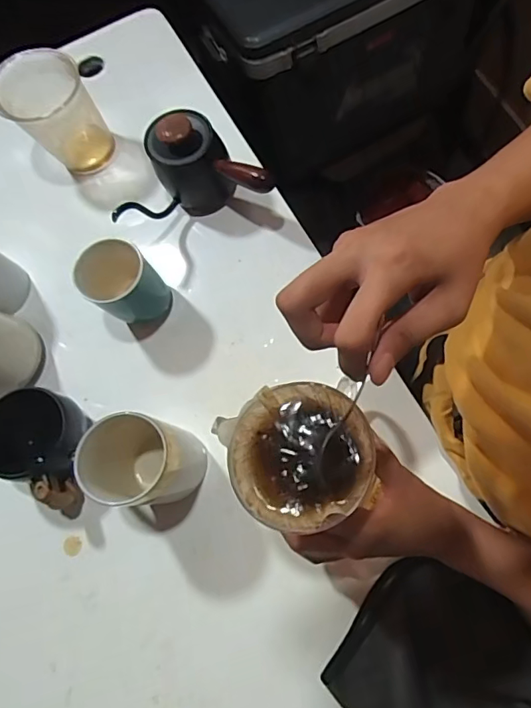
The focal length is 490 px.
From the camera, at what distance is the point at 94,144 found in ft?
2.053

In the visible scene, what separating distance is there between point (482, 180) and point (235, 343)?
306 mm

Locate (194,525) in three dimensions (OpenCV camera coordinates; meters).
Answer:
(-0.059, 0.159, 0.491)

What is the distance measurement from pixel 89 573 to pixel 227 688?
16.2cm

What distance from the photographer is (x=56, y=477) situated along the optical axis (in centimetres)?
48.5

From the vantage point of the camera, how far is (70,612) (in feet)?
1.629

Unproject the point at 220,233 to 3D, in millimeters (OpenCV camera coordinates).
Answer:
(-44, -139, 568)

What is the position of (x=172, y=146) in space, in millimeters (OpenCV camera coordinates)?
(-84, -208, 504)

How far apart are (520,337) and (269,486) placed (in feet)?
0.637

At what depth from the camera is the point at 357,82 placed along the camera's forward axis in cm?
90.8

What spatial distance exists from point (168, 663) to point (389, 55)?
990mm

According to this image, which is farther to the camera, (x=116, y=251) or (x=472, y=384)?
(x=116, y=251)

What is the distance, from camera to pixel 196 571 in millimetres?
480

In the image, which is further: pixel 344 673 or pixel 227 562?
pixel 227 562

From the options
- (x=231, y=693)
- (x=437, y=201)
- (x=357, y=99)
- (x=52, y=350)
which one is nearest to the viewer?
(x=437, y=201)

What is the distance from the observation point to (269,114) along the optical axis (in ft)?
2.986

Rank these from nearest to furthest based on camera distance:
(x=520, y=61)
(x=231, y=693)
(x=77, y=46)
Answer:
(x=231, y=693), (x=77, y=46), (x=520, y=61)

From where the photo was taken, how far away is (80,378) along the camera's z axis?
55.1 centimetres

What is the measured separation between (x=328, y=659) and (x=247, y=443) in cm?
23.3

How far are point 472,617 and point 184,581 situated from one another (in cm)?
25.8

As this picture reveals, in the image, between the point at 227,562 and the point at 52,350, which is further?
the point at 52,350

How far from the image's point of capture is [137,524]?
499 mm

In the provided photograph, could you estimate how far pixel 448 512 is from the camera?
37.9cm
